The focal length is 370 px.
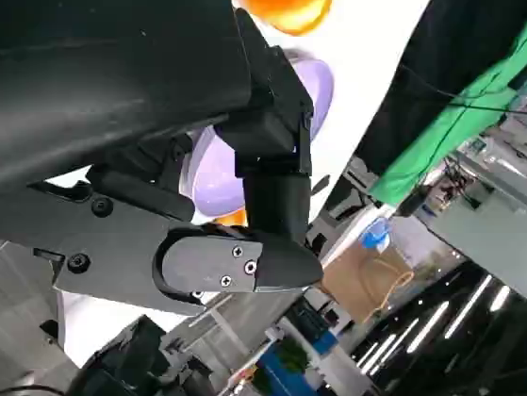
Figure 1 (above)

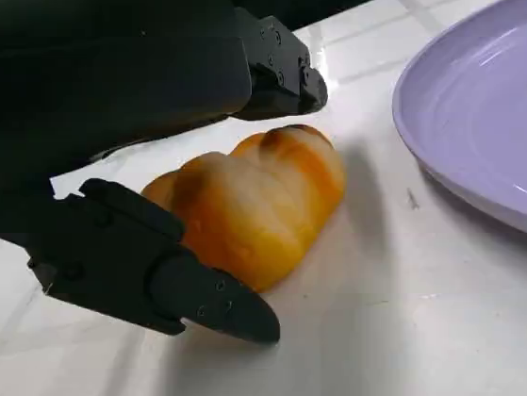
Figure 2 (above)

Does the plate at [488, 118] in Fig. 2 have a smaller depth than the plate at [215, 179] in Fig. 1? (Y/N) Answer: Y
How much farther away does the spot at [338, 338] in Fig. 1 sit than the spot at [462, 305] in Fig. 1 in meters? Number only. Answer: 0.80
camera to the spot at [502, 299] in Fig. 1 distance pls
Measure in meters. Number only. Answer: 4.62
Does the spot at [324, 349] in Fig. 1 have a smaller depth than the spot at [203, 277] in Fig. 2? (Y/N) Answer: N
